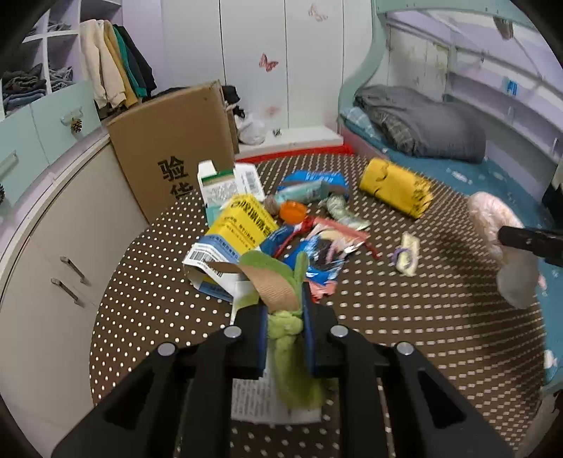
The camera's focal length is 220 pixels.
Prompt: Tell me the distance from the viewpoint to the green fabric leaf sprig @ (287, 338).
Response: 95 millimeters

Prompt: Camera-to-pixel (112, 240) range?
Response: 587 millimeters

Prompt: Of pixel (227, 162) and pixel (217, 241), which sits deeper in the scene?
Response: Pixel (227, 162)

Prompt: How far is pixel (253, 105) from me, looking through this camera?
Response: 1245 millimeters

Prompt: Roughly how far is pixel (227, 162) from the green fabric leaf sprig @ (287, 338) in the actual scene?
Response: 795 millimeters

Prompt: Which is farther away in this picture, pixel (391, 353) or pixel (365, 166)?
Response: Pixel (365, 166)

